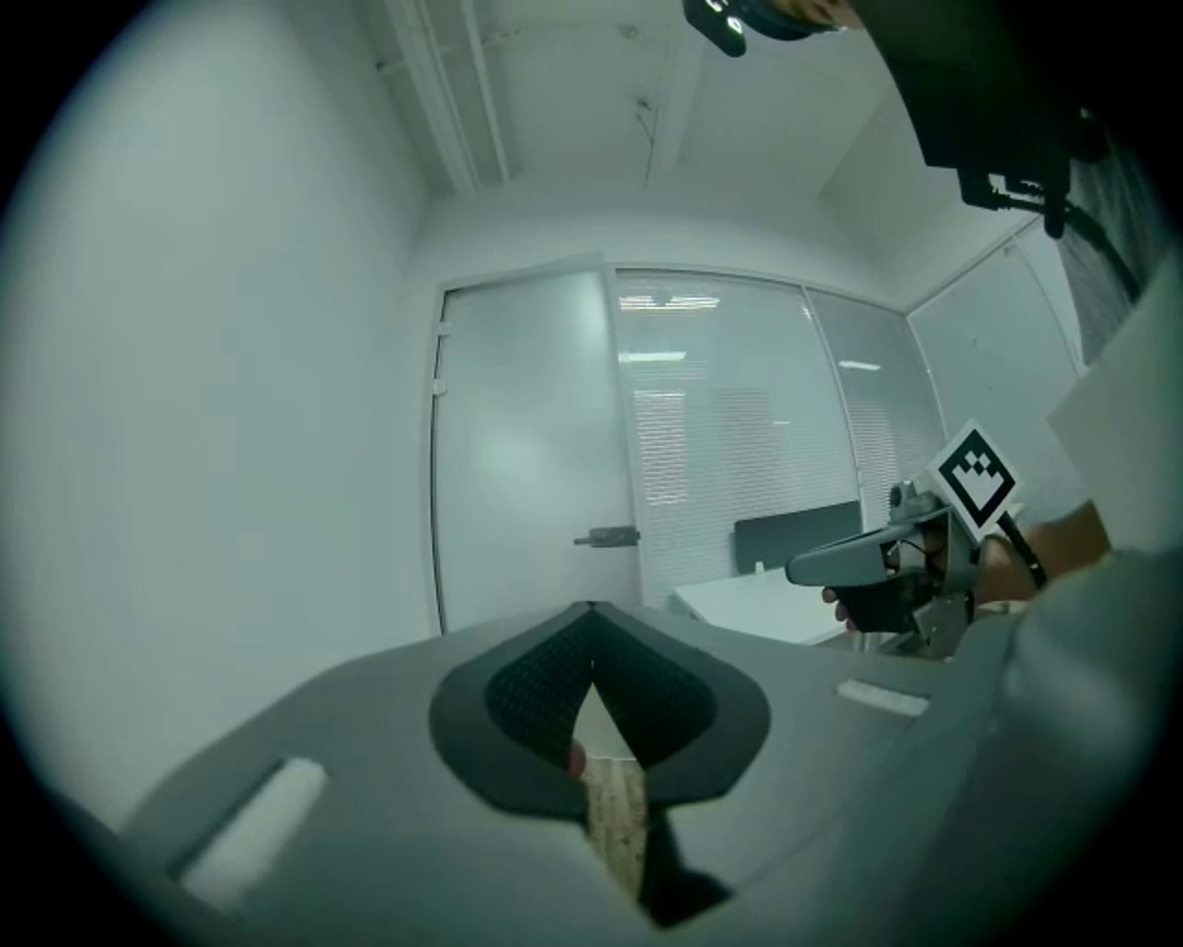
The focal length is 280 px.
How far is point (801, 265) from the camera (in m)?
1.28
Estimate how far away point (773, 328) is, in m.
1.23
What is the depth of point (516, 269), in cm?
125.6
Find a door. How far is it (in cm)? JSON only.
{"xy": [527, 465], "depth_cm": 115.1}
